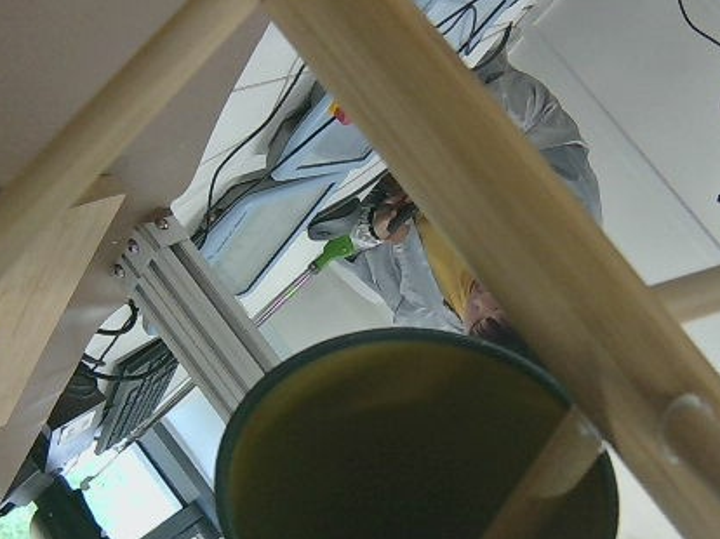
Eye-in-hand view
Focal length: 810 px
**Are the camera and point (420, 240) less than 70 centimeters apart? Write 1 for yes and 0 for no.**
0

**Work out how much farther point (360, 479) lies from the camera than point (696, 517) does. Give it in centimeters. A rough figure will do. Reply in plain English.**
Relative to the camera, point (360, 479) is deeper than point (696, 517) by 6 centimeters.

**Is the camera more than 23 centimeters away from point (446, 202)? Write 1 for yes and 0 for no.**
0

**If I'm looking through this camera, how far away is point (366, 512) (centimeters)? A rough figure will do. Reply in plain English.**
The distance from the camera to point (366, 512) is 21 centimeters.

